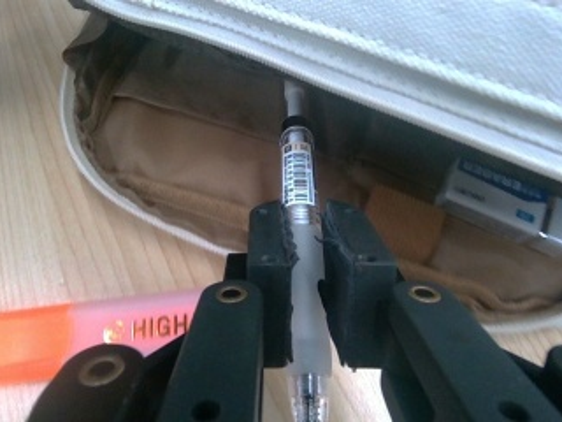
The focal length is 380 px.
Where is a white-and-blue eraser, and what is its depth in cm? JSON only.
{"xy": [503, 206], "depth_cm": 12.7}
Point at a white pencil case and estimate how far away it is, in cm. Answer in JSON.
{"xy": [445, 60], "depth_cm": 8.2}
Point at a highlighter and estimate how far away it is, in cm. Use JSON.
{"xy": [64, 340], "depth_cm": 12.4}
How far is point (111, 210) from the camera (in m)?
0.158
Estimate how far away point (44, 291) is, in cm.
14.6
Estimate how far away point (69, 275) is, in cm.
14.8
